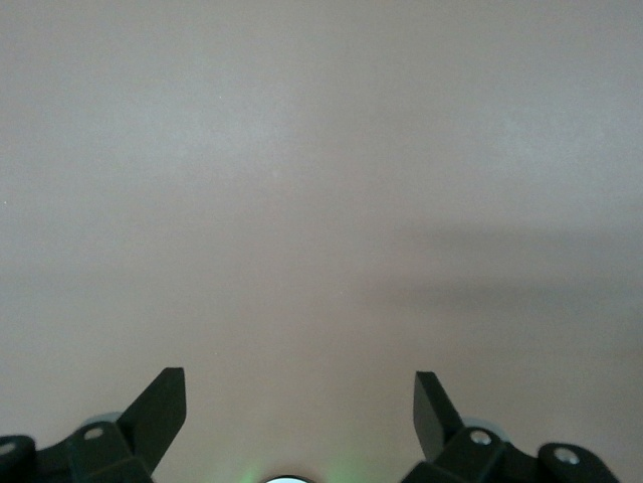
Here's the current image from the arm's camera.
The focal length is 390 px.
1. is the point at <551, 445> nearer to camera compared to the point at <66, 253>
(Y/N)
Y
